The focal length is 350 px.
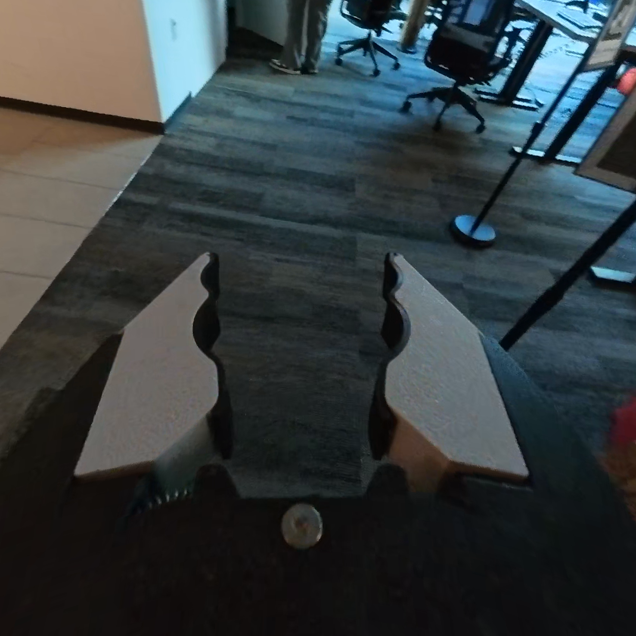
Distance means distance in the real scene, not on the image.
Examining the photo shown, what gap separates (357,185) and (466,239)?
2.244 ft

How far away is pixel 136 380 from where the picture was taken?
76 mm

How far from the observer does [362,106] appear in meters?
2.703

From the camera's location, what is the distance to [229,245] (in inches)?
60.68

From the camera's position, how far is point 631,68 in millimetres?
3799

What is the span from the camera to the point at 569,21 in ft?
7.073

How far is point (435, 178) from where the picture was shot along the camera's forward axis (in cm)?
220.4

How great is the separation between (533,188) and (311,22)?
2.206 meters

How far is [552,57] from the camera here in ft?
14.722

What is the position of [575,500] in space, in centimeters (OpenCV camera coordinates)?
(4.2, 2.9, 6.2)

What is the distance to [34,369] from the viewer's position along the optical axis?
1078 millimetres

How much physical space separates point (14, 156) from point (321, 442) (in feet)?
6.762

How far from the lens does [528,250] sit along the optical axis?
190.0 cm

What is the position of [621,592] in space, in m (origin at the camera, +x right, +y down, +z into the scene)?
(0.041, 0.036, 0.053)

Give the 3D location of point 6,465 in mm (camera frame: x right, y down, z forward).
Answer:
(-55, 25, 61)

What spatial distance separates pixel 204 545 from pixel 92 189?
201.5cm
